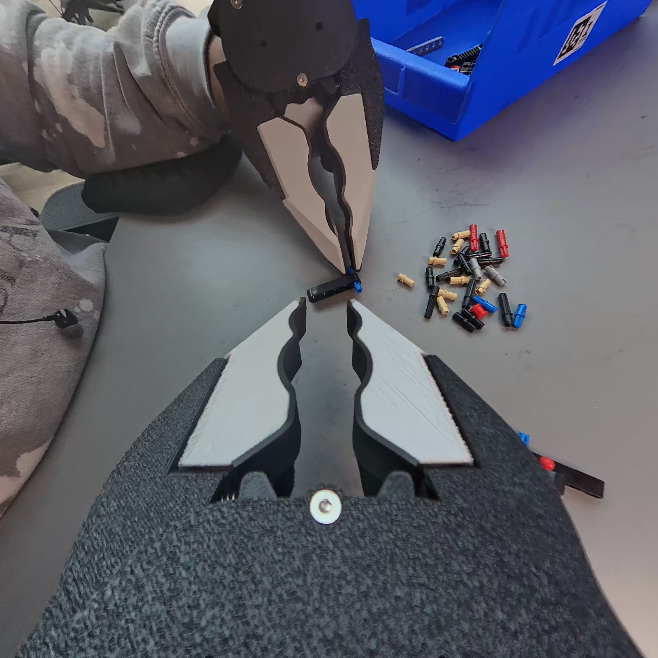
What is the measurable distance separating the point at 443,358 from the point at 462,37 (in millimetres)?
392

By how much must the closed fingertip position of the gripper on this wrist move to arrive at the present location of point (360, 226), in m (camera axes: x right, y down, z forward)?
(0.021, -0.054, 0.033)

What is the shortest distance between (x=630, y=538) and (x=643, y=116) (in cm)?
31.8

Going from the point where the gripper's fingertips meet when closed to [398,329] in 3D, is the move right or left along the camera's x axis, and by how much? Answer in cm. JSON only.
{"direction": "right", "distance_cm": 4.7}

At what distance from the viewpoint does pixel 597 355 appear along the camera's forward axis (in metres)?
0.162

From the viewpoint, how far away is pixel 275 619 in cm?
3.9

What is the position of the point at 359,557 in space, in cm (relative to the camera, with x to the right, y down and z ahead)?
(0.5, 3.7, 4.5)

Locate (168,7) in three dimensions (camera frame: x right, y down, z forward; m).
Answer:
(-0.116, -0.233, 0.200)

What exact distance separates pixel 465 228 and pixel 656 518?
0.627 ft

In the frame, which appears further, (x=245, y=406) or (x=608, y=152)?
(x=608, y=152)

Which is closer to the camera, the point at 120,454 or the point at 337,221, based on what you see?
the point at 120,454

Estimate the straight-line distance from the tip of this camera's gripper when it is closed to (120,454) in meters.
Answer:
0.168

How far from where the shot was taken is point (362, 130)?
168 mm

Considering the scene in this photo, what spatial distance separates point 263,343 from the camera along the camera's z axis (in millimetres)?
101

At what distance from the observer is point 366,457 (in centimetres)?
7.5

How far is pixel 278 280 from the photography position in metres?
0.219

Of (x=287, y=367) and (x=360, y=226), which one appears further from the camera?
(x=360, y=226)

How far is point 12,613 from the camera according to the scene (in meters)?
0.152

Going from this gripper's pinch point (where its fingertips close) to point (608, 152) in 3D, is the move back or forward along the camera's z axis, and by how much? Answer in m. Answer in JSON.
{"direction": "forward", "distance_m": 0.069}

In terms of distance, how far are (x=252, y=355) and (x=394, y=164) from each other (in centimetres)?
24.0

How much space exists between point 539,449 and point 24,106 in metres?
0.456

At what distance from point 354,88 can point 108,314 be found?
0.808 feet

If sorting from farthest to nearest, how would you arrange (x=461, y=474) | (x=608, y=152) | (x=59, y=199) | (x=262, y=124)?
(x=59, y=199) → (x=608, y=152) → (x=262, y=124) → (x=461, y=474)

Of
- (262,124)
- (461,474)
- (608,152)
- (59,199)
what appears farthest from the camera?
(59,199)

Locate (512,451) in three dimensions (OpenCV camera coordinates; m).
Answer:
(0.044, 0.029, 0.066)

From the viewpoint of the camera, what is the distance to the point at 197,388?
82mm

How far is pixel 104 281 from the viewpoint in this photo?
235 millimetres
